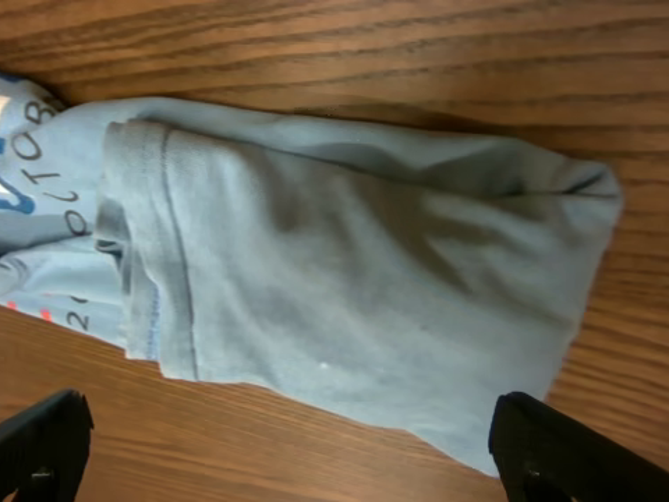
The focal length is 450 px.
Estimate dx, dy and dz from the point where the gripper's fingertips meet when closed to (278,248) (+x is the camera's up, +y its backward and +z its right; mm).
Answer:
(35, -80, -13)

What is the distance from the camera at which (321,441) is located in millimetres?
255

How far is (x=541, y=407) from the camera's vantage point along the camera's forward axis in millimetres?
85

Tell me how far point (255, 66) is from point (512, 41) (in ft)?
0.295

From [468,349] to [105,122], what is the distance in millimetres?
171

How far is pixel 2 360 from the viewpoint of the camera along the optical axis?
30.4 centimetres

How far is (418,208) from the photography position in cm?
17.2

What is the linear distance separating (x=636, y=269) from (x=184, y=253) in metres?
0.171

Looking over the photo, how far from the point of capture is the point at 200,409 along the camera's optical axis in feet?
0.887

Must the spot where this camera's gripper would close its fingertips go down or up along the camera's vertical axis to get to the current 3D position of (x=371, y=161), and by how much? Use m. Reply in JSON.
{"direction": "up", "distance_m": 0.068}

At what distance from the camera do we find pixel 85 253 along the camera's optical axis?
0.219 meters

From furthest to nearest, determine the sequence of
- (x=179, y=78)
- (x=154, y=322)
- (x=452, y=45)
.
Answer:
(x=154, y=322), (x=179, y=78), (x=452, y=45)

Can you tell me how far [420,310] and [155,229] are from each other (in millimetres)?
110

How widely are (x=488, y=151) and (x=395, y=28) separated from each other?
0.053 metres

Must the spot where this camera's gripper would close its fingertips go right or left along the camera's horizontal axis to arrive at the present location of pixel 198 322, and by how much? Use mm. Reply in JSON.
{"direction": "left", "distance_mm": 51}

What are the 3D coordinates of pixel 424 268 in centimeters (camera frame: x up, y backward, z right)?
(-0.6, -17.0, 3.2)

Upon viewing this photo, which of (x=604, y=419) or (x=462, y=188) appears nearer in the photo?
(x=462, y=188)

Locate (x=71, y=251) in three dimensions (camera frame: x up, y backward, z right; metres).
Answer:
(0.000, -0.219, -0.135)

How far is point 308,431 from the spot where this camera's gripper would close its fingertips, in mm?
174

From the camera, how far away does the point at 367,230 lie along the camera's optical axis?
0.170 metres

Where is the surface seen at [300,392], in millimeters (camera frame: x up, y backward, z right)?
(-64, -205, -16)

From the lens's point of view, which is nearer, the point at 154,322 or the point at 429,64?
the point at 429,64

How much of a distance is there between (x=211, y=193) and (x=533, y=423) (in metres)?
0.132

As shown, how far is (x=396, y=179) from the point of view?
17.4 centimetres

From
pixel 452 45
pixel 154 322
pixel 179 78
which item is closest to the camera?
pixel 452 45

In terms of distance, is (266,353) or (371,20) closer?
(371,20)

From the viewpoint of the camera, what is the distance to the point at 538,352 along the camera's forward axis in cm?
18.3
